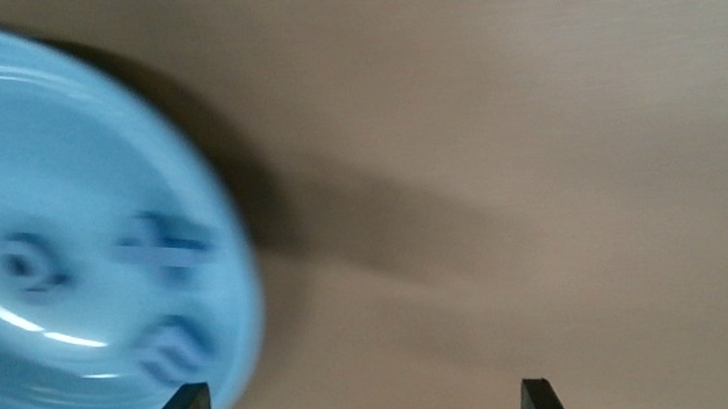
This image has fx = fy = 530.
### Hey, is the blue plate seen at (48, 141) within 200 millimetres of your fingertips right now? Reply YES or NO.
YES

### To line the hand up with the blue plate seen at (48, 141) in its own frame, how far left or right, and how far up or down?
left by 130 millimetres, up by 76 millimetres

